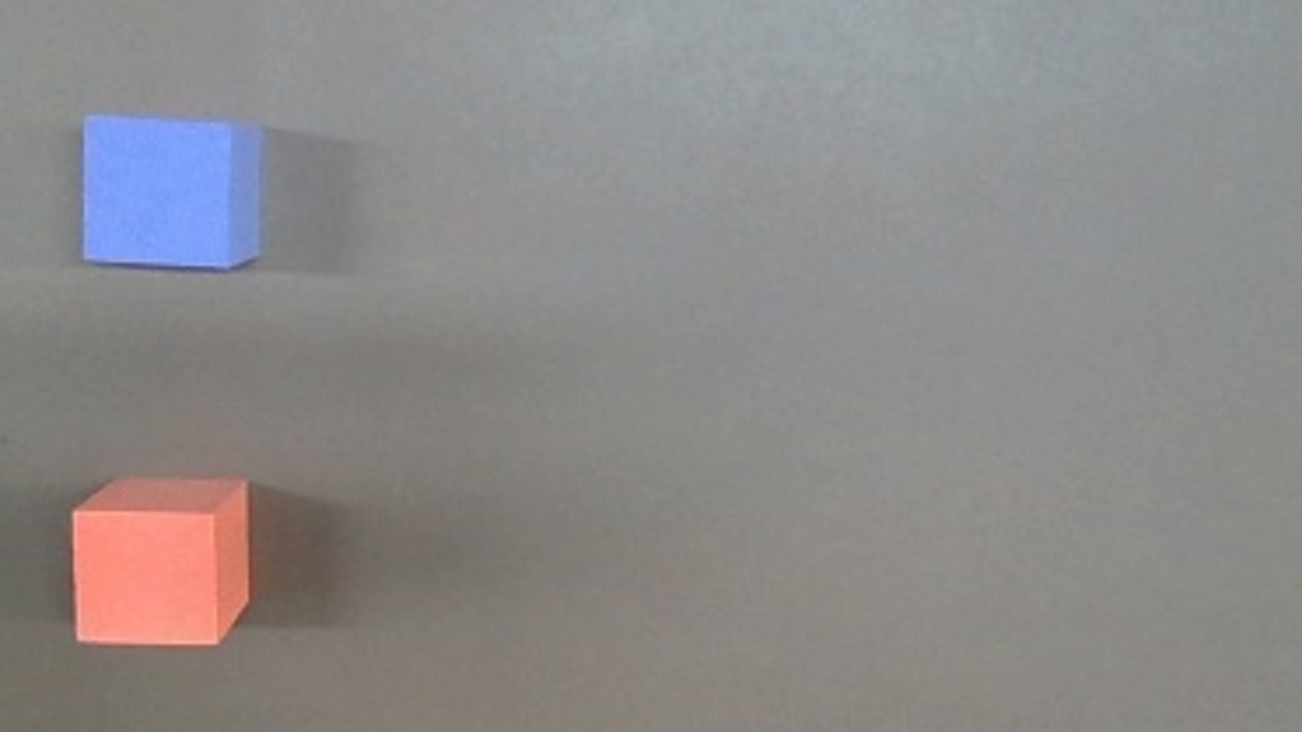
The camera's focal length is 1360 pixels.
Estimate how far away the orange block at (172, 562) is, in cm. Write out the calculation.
Actual size ≈ 7.3 cm
Edges: (75, 562), (246, 562)
Apparent size = 246 - 75 = 171 px
Depth = focal length * actual size / apparent size = 1360 * 7.3 / 171 = 58.1 cm
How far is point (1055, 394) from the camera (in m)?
0.644
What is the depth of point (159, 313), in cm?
62.5
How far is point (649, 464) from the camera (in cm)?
64.5
